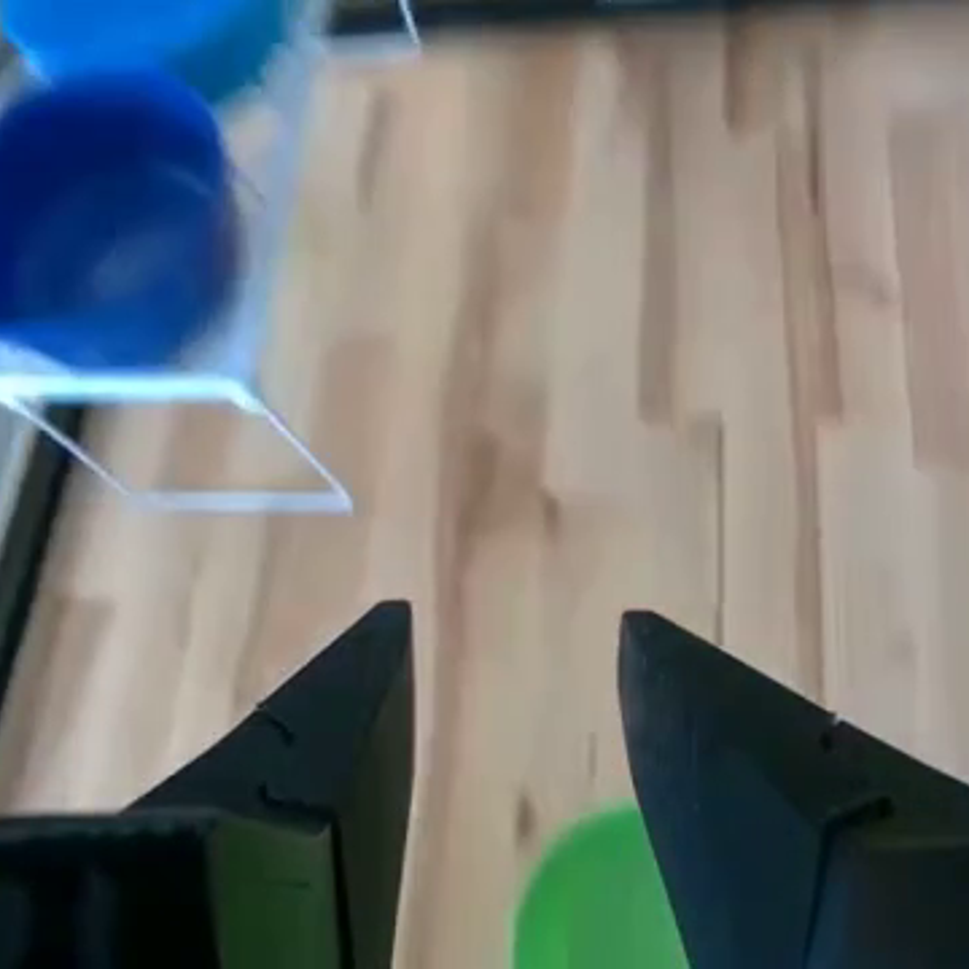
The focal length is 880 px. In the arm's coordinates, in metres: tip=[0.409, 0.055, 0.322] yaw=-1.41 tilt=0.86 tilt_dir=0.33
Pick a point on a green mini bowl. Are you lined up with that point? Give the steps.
Green mini bowl: pixel (596, 911)
Where the gripper would land if lowered vertically: (608, 860)
Error right in the image ≈ -0.007 m
Error up in the image ≈ -0.018 m
Image right, in the arm's axes = (cos(yaw), sin(yaw)) = (cos(-1.41), sin(-1.41)) = (0.160, -0.987)
Image up, in the arm's axes = (-sin(yaw), cos(yaw)) = (0.987, 0.160)
Move = error right * image right + error up * image up = -0.007 * (0.160, -0.987) + (-0.018) * (0.987, 0.160) = (-0.019, 0.004) m
Goal = tip + move = (0.409, 0.055) + (-0.019, 0.004) = (0.390, 0.059) m
Length of the move = sqrt((-0.019)^2 + 0.004^2) = 0.019 m
Lined up (within 0.02 m)? 0.019 < 0.02, so yes
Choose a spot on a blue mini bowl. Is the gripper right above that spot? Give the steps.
Blue mini bowl: pixel (76, 232)
Where the gripper would land if lowered vertically: (608, 860)
Error right in the image ≈ -0.185 m
Error up in the image ≈ 0.225 m
Image right, in the arm's axes = (cos(yaw), sin(yaw)) = (cos(-1.41), sin(-1.41)) = (0.160, -0.987)
Image up, in the arm's axes = (-sin(yaw), cos(yaw)) = (0.987, 0.160)
Move = error right * image right + error up * image up = -0.185 * (0.160, -0.987) + 0.225 * (0.987, 0.160) = (0.192, 0.219) m
Goal = tip + move = (0.409, 0.055) + (0.192, 0.219) = (0.601, 0.274) m
Length of the move = sqrt(0.192^2 + 0.219^2) = 0.291 m
Lined up (within 0.02 m)? 0.291 >= 0.02, so no
